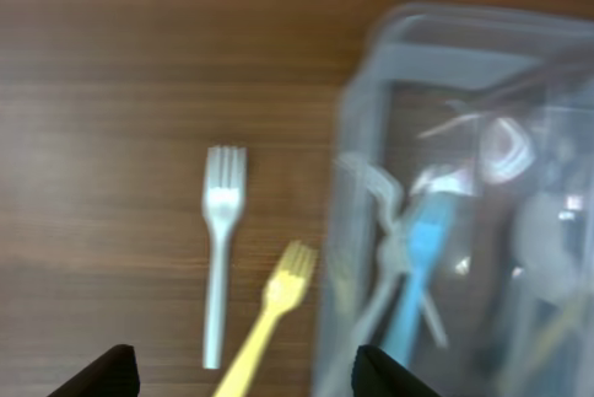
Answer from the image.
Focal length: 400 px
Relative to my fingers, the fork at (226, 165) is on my left.
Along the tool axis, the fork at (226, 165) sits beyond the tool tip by 8.3 inches.
